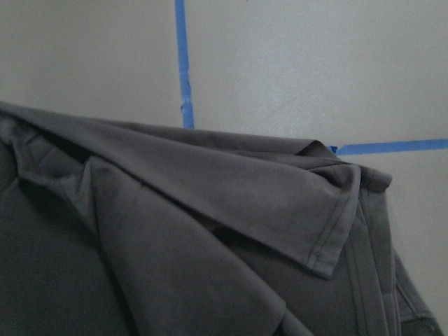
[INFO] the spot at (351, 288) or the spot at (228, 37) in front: The spot at (351, 288)
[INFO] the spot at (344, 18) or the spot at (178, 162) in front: The spot at (178, 162)
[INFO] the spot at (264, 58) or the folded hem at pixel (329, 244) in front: The folded hem at pixel (329, 244)
